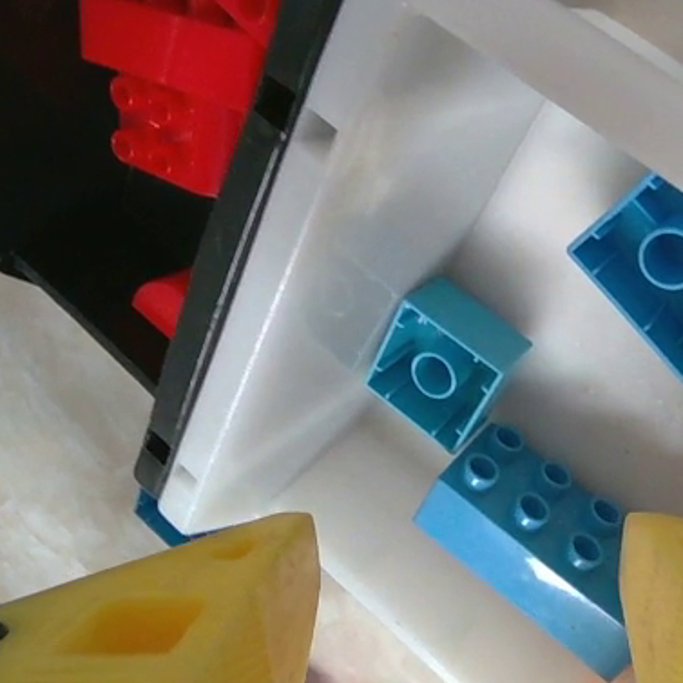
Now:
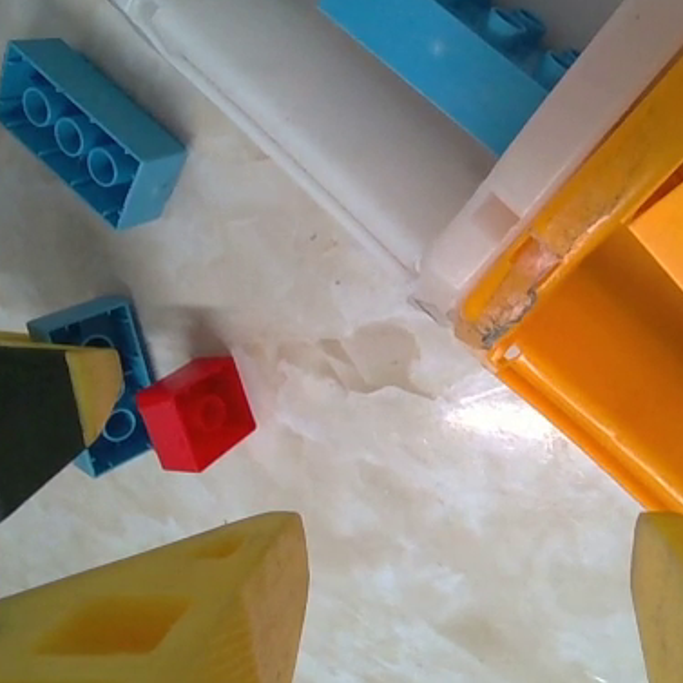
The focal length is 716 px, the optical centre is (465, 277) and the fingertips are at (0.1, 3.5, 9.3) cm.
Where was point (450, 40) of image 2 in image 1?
[534, 574]
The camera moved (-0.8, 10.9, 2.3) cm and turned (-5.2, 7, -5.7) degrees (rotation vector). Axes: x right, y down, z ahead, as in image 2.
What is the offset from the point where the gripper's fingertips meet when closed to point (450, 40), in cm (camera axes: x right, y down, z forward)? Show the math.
Same point in image 1: (534, 574)
Lens distortion: small
Corrected for the turn = (534, 574) rotated by (5.2, -7, 5.7) degrees = (420, 501)
Parallax in y = 501 - 40 = 461 px
Pixels from centre = 501 - 277 = 224 px
Depth = (focal length * move down - pixels from centre * move ahead) / parallax = (716 * 10.9 - 224 * 2.3) / 461 = (7804.4 - 515.2) / 461 = 7289.2 / 461 = 15.8 cm
Right of the camera = (x - centre x) * depth / focal length = (450 - 465) * 15.8 / 716 = -0.3 cm
Down from the camera = (y - centre y) * depth / focal length = (40 - 277) * 15.8 / 716 = -5.2 cm
From the fingertips = (right, down, depth) - fingertips = (-0.3, -5.2, 15.8) - (0.1, 3.5, 9.3) = (-0.4, -8.7, 6.5) cm
Is that point where the fingertips would close? no
